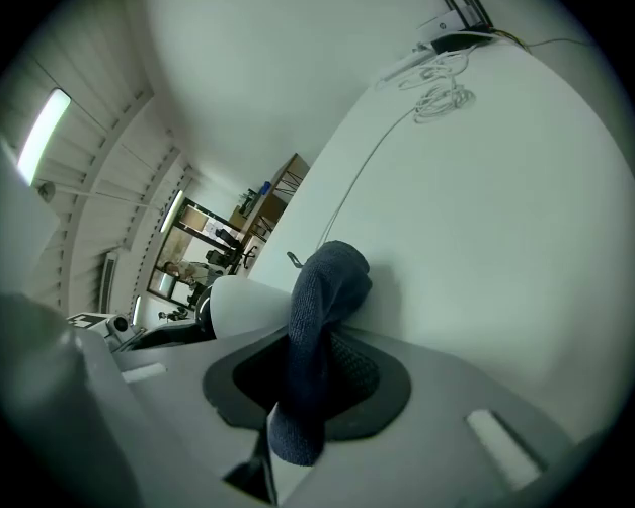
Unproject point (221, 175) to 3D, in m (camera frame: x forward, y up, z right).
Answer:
(2.598, 1.592, -1.946)

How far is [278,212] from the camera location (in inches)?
109.03

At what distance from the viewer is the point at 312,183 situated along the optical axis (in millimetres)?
368

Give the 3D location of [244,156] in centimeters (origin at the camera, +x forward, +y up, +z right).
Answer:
(164.7, 124.9, -92.7)

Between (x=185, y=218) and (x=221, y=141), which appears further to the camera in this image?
(x=185, y=218)

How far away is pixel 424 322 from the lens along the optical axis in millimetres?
83

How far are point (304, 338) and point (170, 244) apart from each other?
5.317 metres

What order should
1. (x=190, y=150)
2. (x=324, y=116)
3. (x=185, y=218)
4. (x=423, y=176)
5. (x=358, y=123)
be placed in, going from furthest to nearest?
(x=185, y=218) > (x=190, y=150) > (x=324, y=116) > (x=358, y=123) > (x=423, y=176)

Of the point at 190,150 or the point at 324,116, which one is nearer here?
the point at 324,116

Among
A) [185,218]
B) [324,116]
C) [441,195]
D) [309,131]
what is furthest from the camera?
[185,218]

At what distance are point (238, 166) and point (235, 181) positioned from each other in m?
0.782

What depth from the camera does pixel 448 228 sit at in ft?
0.306

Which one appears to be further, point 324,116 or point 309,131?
point 309,131

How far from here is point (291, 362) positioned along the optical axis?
8.4cm

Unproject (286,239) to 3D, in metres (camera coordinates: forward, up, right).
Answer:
(0.329, 0.032, -0.068)

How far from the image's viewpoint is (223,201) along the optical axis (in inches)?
147.09

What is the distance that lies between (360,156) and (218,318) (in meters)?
0.305

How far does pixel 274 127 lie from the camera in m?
1.035

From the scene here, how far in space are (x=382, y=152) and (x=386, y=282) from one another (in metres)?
0.197

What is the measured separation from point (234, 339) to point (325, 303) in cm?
6.0

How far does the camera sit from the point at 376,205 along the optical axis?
16.3 cm

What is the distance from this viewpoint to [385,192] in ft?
0.524

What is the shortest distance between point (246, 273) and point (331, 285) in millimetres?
3726
